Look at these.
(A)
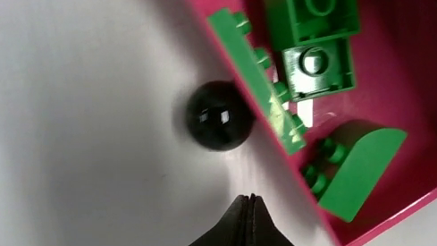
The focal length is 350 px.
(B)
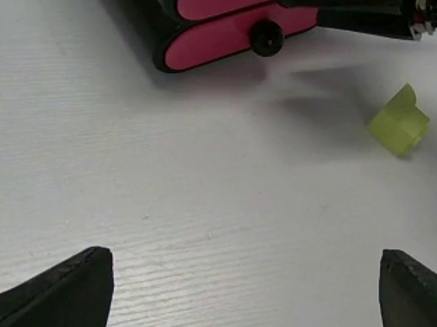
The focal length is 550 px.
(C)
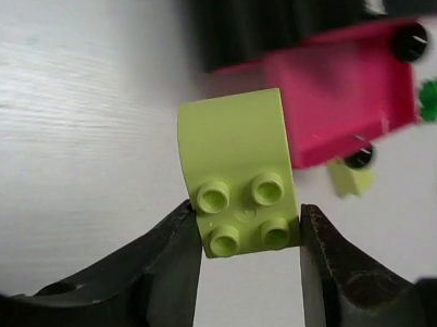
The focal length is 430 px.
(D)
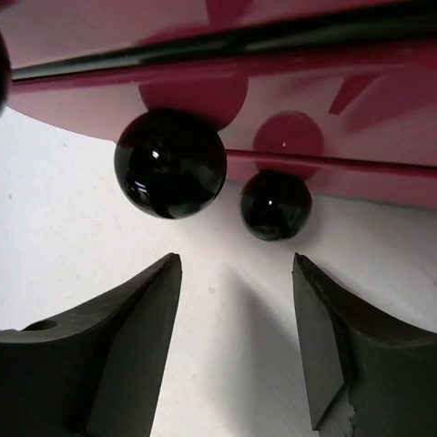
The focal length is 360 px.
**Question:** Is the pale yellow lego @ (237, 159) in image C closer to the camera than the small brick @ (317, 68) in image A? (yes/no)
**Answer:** Yes.

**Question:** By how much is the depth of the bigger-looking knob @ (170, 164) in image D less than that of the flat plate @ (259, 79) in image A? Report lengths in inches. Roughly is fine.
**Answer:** 2 inches.

